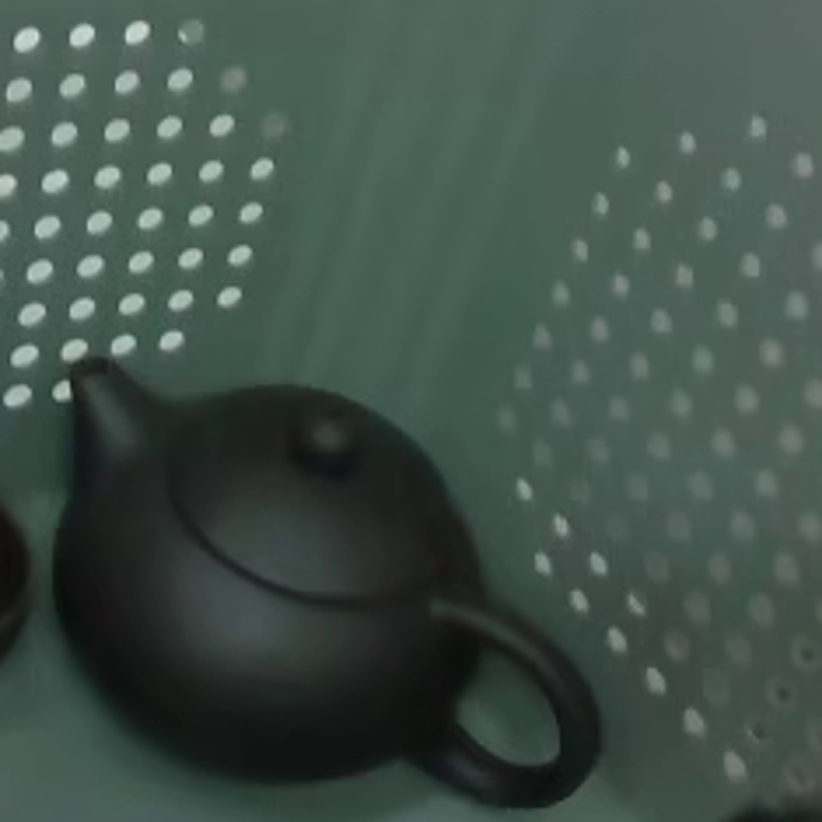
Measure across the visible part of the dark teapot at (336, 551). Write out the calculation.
True size ≈ 7.0 cm
Edges: (311, 776), (353, 404)
Apparent size = √((353 − 311)² + (776 − 404)²) = 374 px
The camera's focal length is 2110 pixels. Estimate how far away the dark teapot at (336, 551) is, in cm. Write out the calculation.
Distance = focal length × true size / apparent size = 2110 × 7.0 / 374 = 39.5 cm
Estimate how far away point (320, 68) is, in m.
0.386
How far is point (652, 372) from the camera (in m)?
0.373
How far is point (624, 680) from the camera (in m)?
0.393
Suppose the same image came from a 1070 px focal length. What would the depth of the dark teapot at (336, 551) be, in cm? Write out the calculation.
Distance = focal length × true size / apparent size = 1070 × 7.0 / 374 = 20.0 cm
